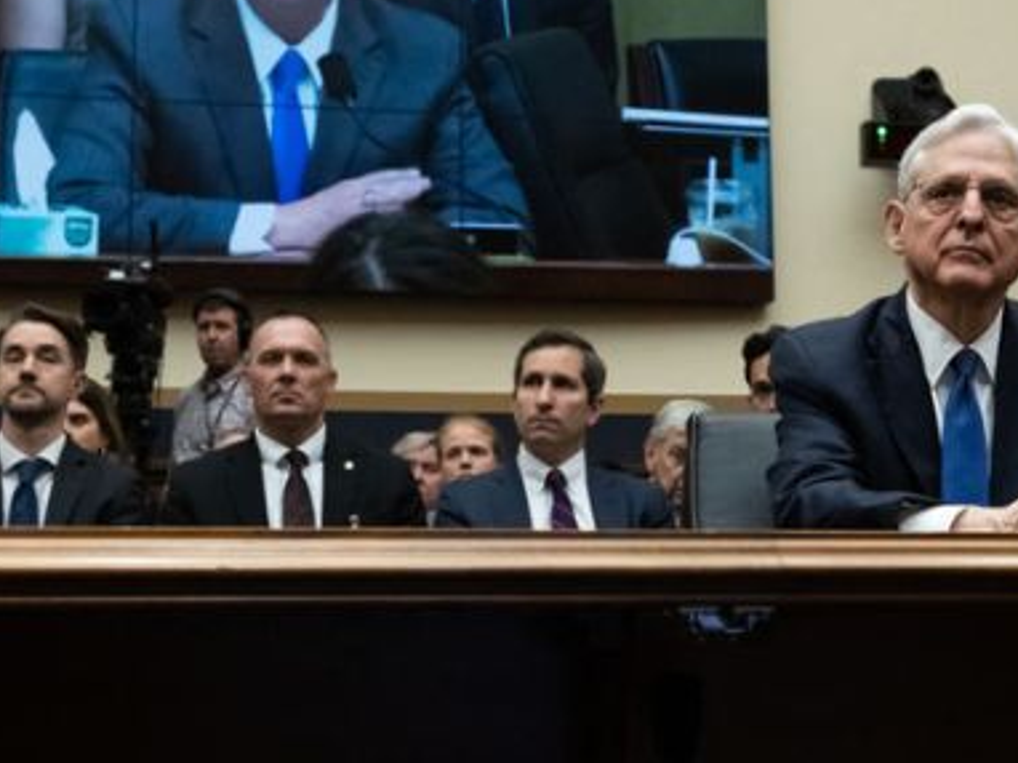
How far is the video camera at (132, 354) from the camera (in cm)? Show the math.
Endpoints: (145, 261), (134, 463)
Physical size ≈ 35.5 cm
Apparent size = sqrt((145 - 134)^2 + (463 - 261)^2) = 202 px
Focal length ≈ 2290 px
Depth = focal length * physical size / apparent size = 2290 * 35.5 / 202 = 402.5 cm
